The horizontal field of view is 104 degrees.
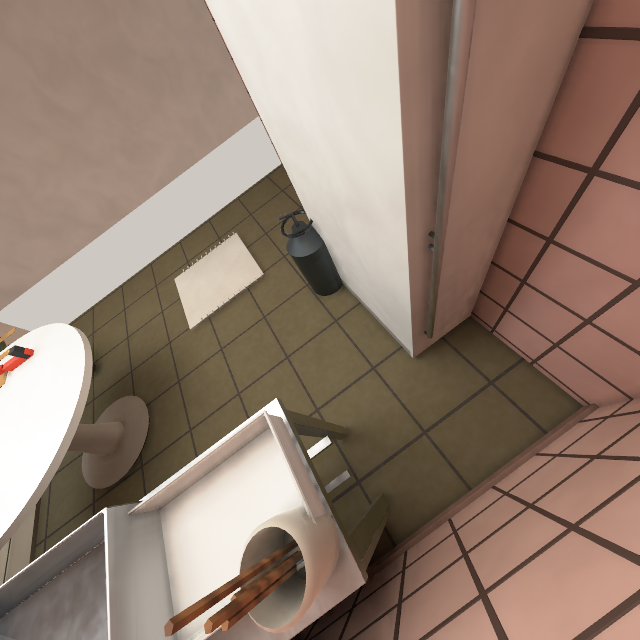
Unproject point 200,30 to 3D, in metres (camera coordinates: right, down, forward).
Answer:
(-1.491, -3.611, 3.096)

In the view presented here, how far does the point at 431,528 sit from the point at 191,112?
5167 mm

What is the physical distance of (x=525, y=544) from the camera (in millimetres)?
586

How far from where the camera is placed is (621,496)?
20.33 inches

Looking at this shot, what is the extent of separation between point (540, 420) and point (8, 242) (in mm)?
6150

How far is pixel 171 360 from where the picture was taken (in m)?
2.228

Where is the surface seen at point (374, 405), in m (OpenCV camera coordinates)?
(0.328, 0.515, 1.495)

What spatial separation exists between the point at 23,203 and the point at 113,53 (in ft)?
7.363

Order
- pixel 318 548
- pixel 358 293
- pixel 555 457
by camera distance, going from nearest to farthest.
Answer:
pixel 318 548, pixel 555 457, pixel 358 293

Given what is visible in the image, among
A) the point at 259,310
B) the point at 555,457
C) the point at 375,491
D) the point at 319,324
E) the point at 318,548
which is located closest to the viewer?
the point at 318,548

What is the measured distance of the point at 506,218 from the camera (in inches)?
34.72

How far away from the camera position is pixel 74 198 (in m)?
3.546

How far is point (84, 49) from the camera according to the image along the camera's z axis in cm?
277.3

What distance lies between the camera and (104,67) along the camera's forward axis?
2.921 m

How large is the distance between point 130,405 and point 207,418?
2.652ft

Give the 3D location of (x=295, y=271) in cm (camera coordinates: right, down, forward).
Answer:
(-21.7, -42.9, 219.7)

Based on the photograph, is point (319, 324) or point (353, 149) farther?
point (319, 324)

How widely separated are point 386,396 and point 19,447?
196.6 cm

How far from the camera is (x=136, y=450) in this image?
6.172ft

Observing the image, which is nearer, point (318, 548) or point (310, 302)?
point (318, 548)

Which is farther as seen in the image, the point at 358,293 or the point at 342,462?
the point at 358,293

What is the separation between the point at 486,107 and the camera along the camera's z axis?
49.9cm

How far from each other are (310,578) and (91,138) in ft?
16.301
